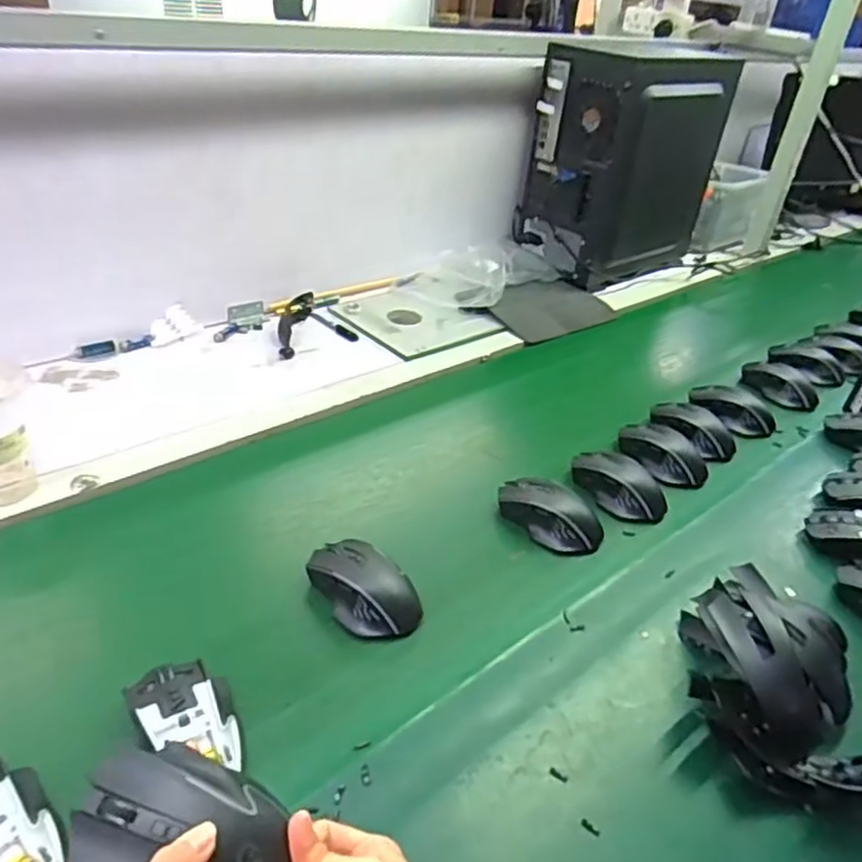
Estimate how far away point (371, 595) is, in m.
0.61
